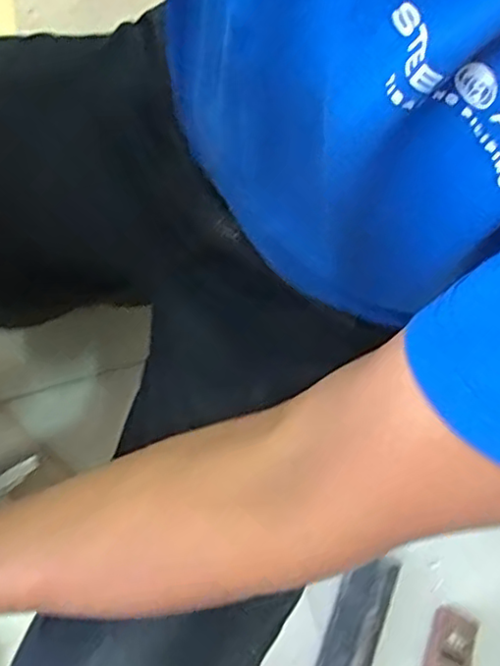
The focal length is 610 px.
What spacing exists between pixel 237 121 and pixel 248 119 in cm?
1.1

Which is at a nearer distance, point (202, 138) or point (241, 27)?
point (241, 27)

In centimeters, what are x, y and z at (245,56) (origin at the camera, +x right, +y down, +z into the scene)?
(-0.2, -12.6, 27.0)

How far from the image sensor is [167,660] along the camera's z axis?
334mm

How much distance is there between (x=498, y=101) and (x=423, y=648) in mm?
791

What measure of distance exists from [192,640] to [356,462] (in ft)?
0.563

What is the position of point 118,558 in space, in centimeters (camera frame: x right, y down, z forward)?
(-6.2, 10.5, 28.5)

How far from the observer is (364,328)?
0.396 meters

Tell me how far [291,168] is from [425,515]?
0.167m

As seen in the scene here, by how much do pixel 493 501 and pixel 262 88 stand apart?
0.194 m

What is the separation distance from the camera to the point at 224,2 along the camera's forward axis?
10.22 inches

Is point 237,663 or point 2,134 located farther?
point 2,134

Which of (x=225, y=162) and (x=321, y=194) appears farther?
(x=225, y=162)

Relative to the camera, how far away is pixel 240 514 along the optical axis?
0.270 meters

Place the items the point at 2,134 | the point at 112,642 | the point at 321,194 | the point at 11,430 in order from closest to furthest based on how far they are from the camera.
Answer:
the point at 321,194 < the point at 112,642 < the point at 2,134 < the point at 11,430

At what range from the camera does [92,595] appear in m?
0.289

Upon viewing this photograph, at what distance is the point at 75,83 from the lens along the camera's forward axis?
0.442 metres

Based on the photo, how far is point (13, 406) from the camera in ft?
2.605

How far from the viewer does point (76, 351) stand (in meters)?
0.841

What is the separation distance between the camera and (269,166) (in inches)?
12.23

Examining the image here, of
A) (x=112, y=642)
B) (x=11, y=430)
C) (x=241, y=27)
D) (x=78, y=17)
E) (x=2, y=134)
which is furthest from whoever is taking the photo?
(x=78, y=17)

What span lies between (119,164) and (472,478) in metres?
0.342

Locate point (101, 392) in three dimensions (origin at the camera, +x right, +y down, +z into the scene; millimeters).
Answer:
(-204, 81, 825)
